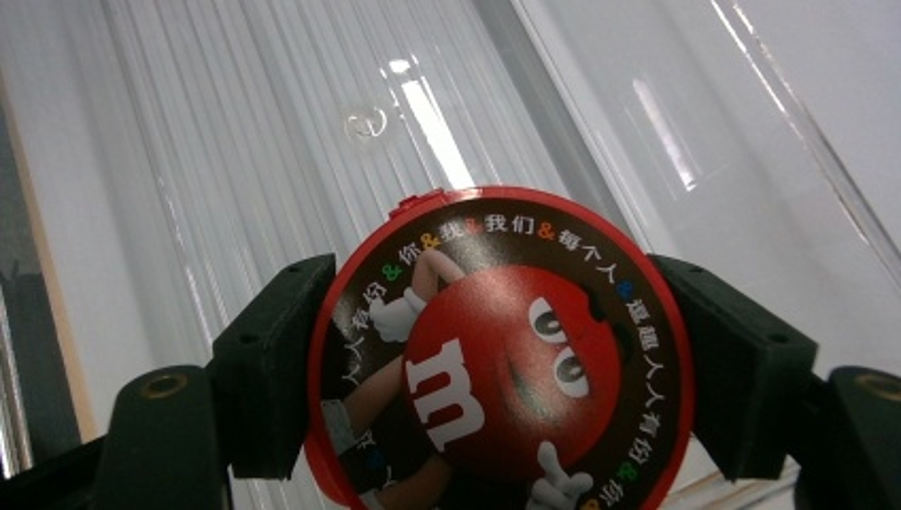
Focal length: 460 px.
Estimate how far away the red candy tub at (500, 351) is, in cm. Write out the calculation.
Real size ≈ 5.6 cm
Opposite edges: (313, 347), (687, 347)
Size in the image = 687 − 313 = 374 px
Distance = focal length × real size ÷ size in the image = 460 × 5.6 ÷ 374 = 6.9 cm
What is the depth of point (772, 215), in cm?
16.6
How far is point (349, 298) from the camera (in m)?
0.071
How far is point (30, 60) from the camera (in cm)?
17.5
